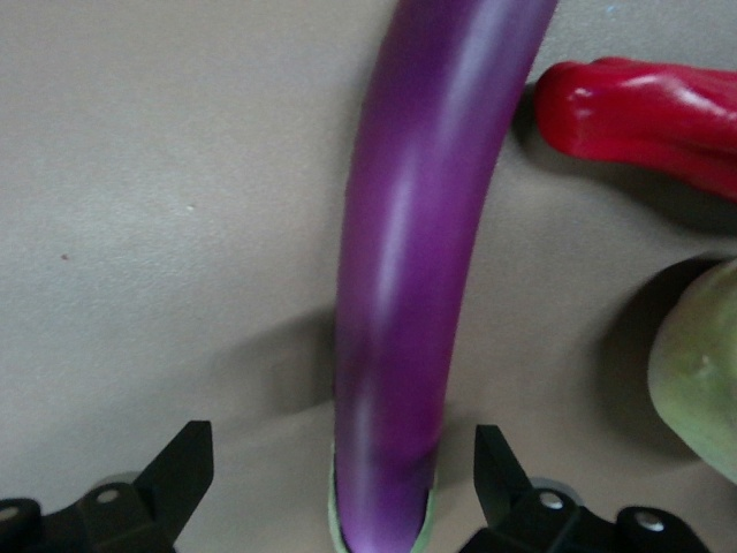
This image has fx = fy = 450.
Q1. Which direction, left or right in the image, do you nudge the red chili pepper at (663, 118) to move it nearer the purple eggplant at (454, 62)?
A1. left

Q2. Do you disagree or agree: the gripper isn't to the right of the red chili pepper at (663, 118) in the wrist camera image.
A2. agree

